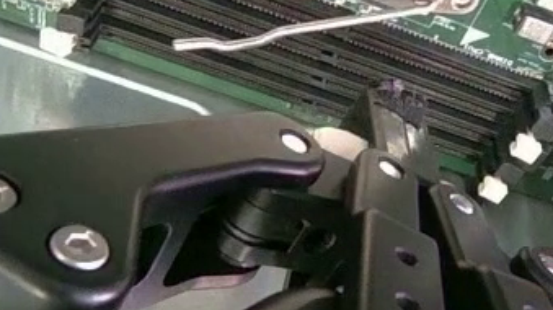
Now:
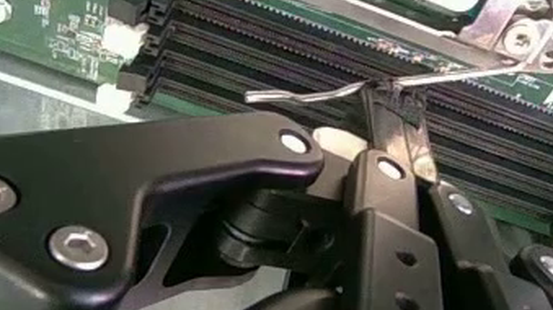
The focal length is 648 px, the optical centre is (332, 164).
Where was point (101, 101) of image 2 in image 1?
[45, 46]
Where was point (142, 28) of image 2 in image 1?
out of view
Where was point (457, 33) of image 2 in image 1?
out of view
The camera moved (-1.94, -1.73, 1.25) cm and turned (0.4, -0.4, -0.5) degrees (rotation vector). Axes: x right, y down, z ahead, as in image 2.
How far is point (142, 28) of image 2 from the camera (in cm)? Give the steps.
Match in image 1: out of view, so can't triangulate
Depth ≈ 16.2 cm
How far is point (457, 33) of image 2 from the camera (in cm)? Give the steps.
Match in image 1: out of view, so can't triangulate
Depth ≈ 16.4 cm
